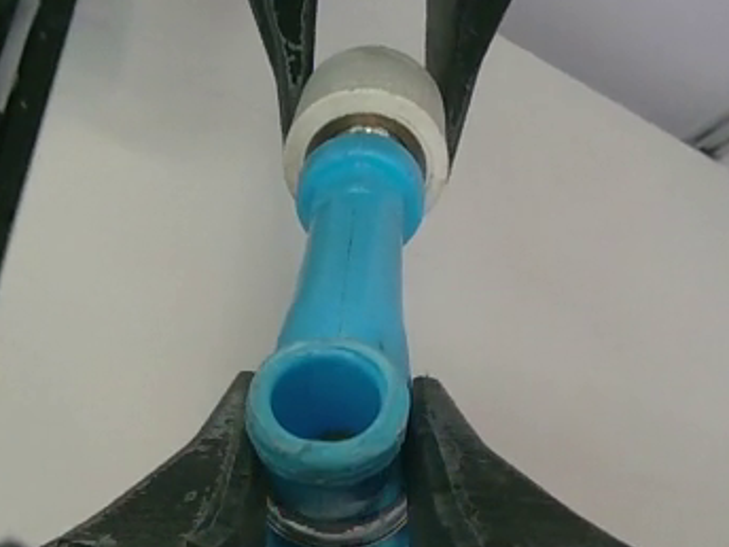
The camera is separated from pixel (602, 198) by 75 centimetres.
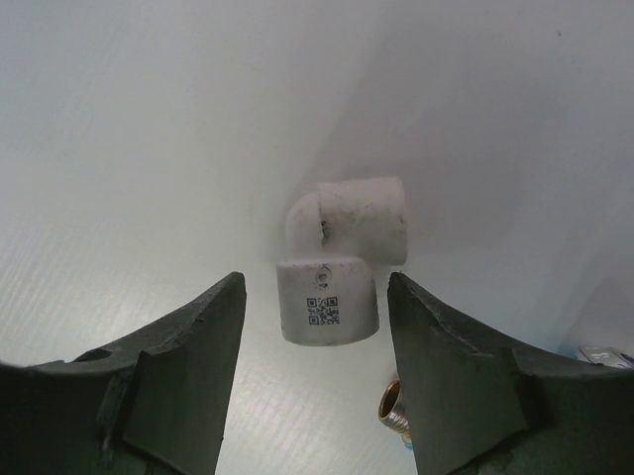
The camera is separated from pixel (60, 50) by 17 centimetres.
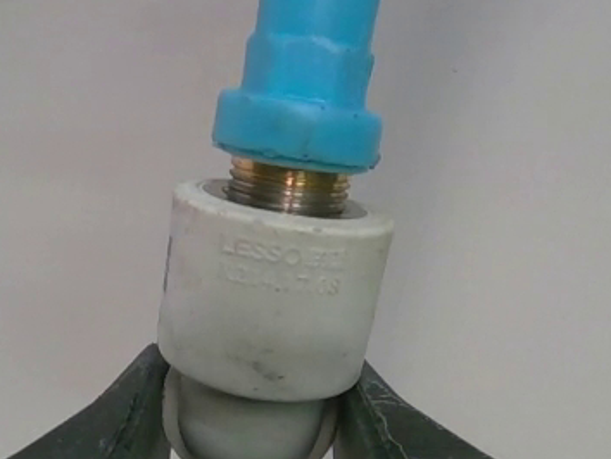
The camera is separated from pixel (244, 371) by 10 centimetres.
